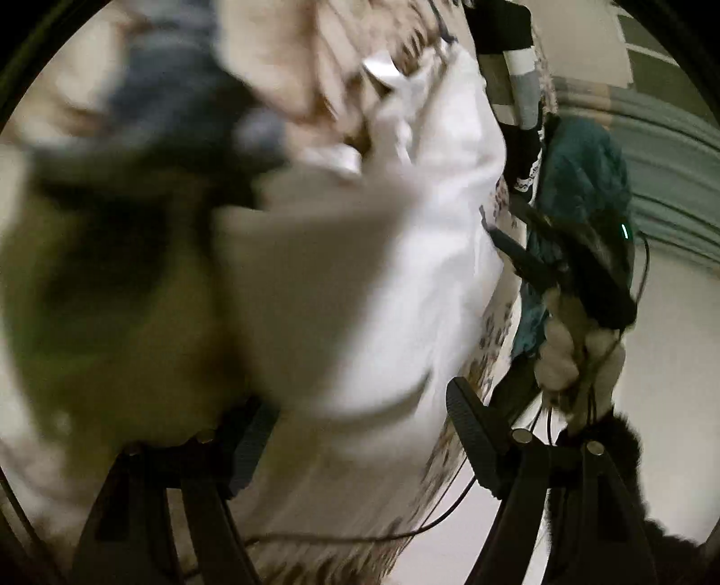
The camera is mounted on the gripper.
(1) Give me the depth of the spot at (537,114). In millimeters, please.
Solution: 214 millimeters.
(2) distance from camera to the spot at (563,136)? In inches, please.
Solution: 17.0 inches.
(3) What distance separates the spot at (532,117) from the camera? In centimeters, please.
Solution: 22.1 centimeters.
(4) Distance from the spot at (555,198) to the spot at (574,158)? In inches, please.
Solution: 5.0 inches.
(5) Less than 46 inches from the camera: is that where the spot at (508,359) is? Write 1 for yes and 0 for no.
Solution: 1
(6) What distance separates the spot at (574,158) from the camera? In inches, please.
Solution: 16.4 inches.
